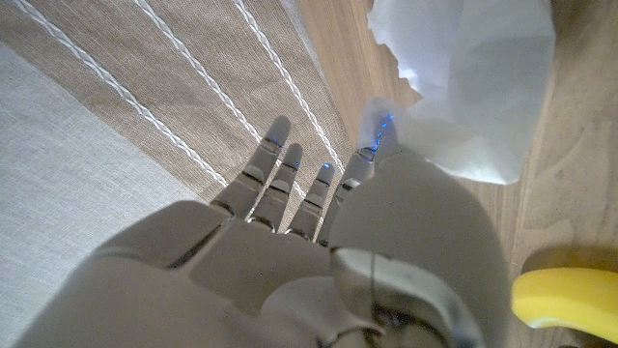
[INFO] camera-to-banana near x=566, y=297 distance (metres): 0.148
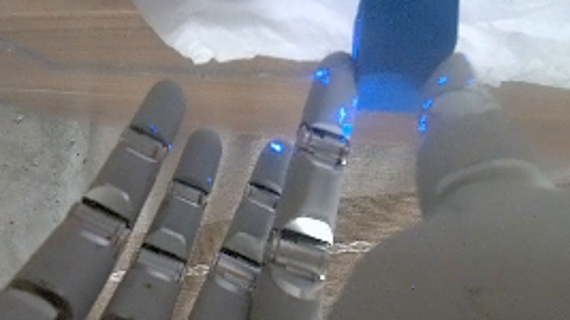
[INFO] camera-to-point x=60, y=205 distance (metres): 0.667
